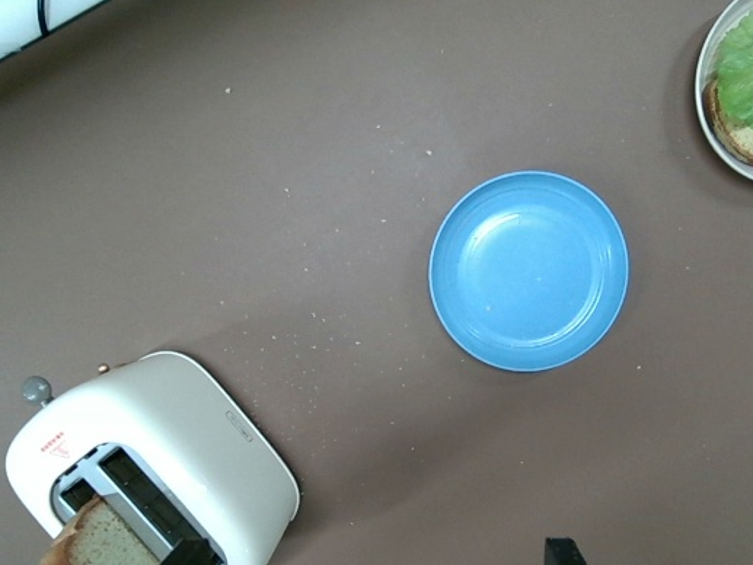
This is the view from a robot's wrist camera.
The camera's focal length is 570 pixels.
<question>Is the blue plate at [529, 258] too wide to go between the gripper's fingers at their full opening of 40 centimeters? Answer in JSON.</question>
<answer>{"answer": false}</answer>
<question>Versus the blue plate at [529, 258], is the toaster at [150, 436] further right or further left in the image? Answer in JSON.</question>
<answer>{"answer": "left"}</answer>
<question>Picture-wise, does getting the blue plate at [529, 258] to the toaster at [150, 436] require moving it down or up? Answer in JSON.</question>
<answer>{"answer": "down"}</answer>
